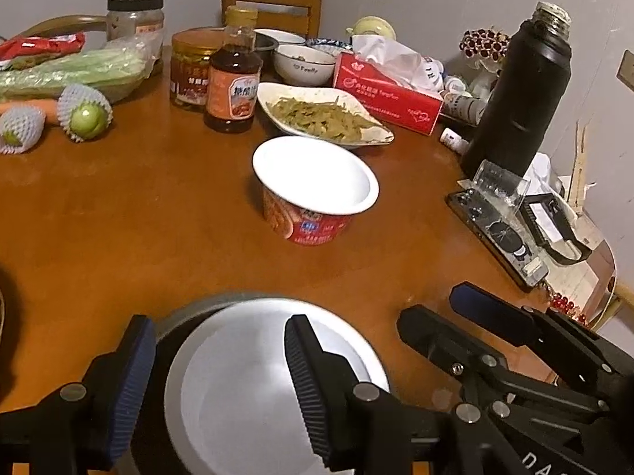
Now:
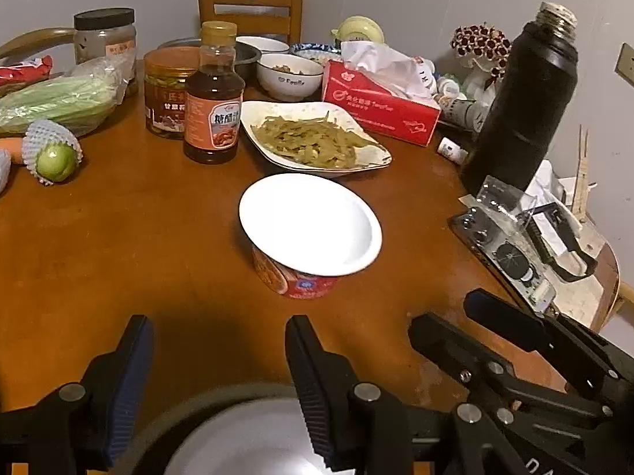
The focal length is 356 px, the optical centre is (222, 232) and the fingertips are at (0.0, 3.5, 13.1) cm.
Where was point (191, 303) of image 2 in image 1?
[206, 242]
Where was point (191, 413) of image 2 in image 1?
[202, 312]
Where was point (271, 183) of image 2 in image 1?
[282, 142]
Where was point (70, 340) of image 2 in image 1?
[93, 265]
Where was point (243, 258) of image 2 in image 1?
[254, 207]
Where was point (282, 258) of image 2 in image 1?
[289, 195]
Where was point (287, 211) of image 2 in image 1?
[295, 167]
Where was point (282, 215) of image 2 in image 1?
[290, 171]
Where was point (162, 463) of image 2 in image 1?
[170, 354]
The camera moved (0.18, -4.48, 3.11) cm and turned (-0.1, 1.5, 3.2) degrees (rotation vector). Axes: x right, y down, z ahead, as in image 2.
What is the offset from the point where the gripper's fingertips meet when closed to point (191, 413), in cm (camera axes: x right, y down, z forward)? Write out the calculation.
Same point in image 1: (202, 312)
Lens distortion: too large to triangulate
Estimated depth: about 15.7 cm
Right of the camera: about -1.5 cm
Down from the camera: about 8.8 cm
Offset = (right, down, depth) - fingertips = (-1.5, 8.8, 15.7) - (0.0, 3.5, 13.1) = (-1.5, 5.3, 2.6) cm
If I closed now, would that point be between the fingertips? no
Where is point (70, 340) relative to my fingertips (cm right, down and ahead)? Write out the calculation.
Same point in image 1: (93, 265)
Lens distortion: too large to triangulate
Estimated depth: about 22.3 cm
Right of the camera: about -10.6 cm
Down from the camera: about 7.5 cm
Offset = (right, down, depth) - fingertips = (-10.6, 7.5, 22.3) - (0.0, 3.5, 13.1) = (-10.6, 4.0, 9.2) cm
If I closed now, would that point be between the fingertips? no
